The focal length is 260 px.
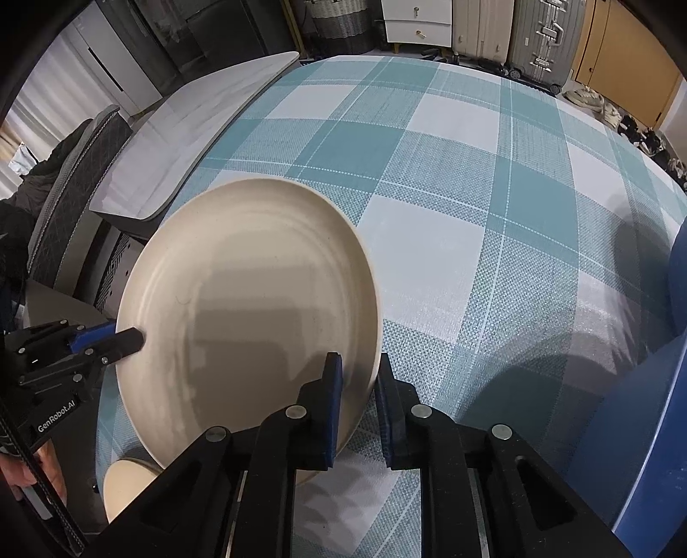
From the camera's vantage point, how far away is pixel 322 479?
0.117m

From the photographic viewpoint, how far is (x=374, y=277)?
0.132m

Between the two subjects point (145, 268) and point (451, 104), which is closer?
point (145, 268)

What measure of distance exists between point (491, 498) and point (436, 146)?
0.208 meters

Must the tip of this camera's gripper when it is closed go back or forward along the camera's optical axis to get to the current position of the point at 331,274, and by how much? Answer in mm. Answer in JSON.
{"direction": "forward", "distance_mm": 21}

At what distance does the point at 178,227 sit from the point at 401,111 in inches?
8.05

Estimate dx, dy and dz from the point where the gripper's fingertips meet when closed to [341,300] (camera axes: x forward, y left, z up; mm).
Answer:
(17, 9, 35)

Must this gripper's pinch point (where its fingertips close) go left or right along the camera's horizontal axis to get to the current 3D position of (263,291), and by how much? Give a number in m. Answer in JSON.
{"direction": "left", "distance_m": 0.058}

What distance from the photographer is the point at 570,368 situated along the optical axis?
0.366ft

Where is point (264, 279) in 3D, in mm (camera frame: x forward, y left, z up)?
(158, 57, 12)

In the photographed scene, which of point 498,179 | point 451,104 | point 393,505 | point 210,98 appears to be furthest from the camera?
point 210,98

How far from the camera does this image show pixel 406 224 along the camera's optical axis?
0.498 ft

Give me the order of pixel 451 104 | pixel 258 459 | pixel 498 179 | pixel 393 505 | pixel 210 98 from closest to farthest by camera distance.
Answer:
pixel 258 459 → pixel 393 505 → pixel 498 179 → pixel 451 104 → pixel 210 98

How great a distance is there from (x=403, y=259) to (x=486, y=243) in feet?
0.171

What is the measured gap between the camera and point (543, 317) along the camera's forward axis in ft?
0.404

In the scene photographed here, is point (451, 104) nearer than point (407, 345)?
No

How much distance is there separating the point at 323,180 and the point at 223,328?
121 millimetres

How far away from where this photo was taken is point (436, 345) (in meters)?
0.130

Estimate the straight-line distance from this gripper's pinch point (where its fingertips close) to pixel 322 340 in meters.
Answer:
0.027

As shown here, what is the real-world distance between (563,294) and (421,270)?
0.307 feet

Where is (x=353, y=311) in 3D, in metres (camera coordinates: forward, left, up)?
(0.142, 0.001, -0.007)

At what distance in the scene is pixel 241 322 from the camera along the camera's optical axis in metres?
0.153

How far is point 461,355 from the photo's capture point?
4.96 inches

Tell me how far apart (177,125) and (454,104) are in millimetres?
638

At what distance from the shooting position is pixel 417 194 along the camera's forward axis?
157 millimetres

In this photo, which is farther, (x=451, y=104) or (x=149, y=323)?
(x=451, y=104)

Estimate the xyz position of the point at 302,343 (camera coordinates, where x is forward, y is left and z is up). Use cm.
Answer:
(14.4, 3.0, -2.5)
